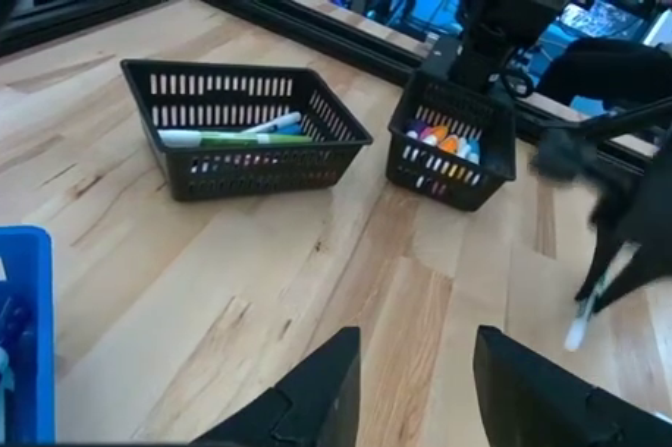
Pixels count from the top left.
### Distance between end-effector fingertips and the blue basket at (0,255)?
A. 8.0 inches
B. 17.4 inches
A

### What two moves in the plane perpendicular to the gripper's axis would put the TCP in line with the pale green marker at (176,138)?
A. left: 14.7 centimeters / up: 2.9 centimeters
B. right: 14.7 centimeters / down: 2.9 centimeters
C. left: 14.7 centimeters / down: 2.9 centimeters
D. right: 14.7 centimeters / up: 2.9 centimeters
A

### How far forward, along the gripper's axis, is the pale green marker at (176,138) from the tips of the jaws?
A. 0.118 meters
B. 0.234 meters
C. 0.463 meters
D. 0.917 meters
B

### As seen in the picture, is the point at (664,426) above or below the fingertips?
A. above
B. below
B

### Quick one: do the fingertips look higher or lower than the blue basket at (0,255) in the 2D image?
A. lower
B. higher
A

